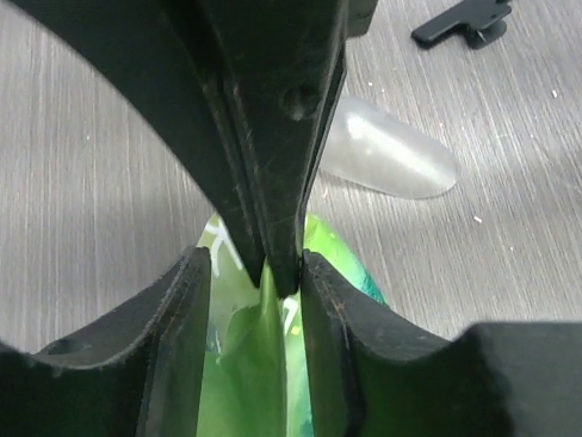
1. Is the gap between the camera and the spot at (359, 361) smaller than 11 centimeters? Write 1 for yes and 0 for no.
1
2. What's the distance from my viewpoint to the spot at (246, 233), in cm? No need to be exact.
13
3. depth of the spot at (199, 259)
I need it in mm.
129
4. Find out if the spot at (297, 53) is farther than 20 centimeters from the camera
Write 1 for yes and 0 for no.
0
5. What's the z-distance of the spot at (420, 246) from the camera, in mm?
346
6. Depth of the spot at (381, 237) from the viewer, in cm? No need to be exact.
35
